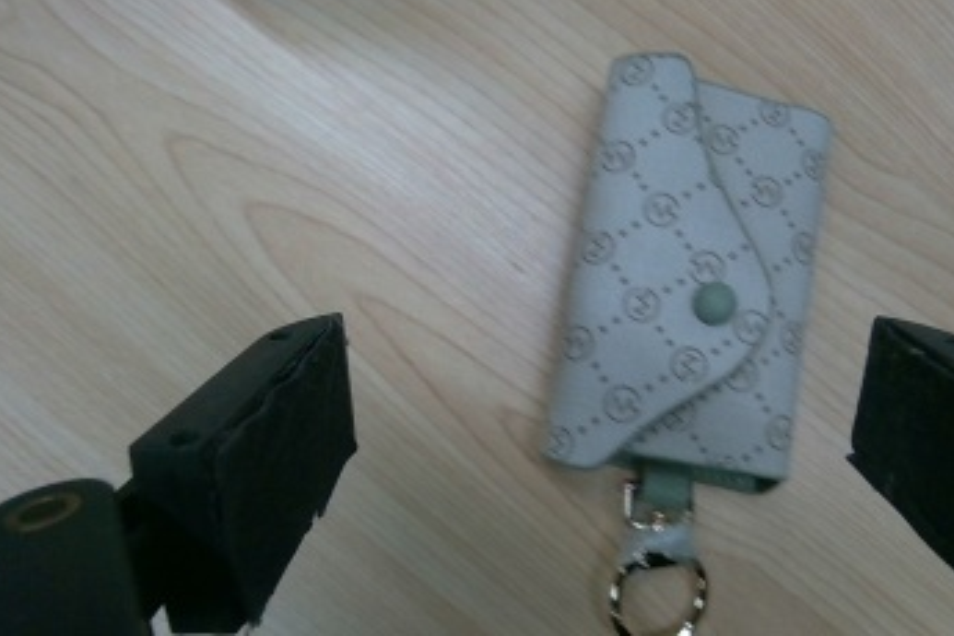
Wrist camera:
A ruler laid along the grey monogrammed snap pouch near (689,280) would read about 0.098 meters.
The picture puts the grey monogrammed snap pouch near (689,280) at a depth of 0.146 meters.
From the image, the width of the grey monogrammed snap pouch near (689,280) is estimated at 0.062 meters.
